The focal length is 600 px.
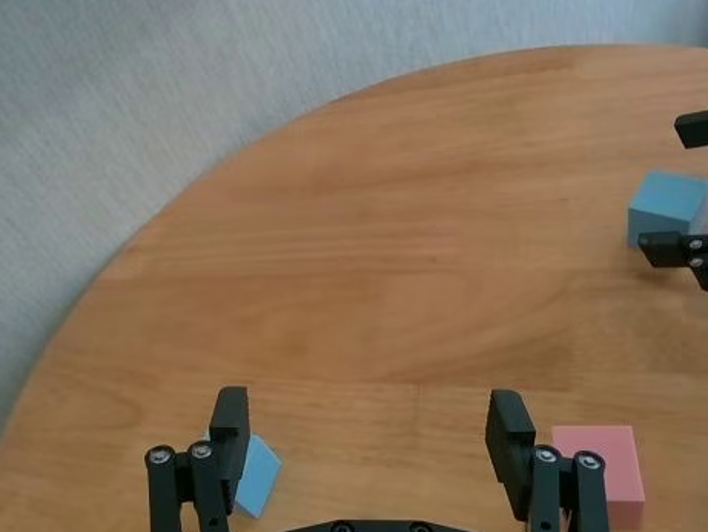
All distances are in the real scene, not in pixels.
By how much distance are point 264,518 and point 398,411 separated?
0.084 metres

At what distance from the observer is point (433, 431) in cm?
29.9

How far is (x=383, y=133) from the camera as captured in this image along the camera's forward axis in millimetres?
473

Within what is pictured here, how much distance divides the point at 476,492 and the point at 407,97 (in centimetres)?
32.5

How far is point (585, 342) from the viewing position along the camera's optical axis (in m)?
0.306

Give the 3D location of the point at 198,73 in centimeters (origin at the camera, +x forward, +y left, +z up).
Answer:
(48.2, 12.6, 15.7)

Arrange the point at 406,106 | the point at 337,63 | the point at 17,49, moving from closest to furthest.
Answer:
1. the point at 17,49
2. the point at 406,106
3. the point at 337,63

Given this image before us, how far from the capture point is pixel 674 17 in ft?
3.809

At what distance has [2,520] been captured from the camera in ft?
1.118

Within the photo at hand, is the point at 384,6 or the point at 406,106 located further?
the point at 384,6

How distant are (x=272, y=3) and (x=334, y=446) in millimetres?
379

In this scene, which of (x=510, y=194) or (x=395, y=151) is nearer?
(x=510, y=194)

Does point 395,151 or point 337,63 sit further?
point 337,63

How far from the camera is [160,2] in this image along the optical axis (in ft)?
1.437

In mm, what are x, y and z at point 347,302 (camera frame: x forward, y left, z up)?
(371, 4, -22)

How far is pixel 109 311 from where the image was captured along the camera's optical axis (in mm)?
433

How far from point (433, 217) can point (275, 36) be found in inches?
9.62

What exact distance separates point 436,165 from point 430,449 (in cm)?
21.0

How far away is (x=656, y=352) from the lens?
29.1 centimetres

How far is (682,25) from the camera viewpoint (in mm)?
1200

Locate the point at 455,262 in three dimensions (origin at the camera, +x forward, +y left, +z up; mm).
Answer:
(366, -61, 2)

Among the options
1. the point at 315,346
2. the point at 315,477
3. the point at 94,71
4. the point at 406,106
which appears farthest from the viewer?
the point at 406,106

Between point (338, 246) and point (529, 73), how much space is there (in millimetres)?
207
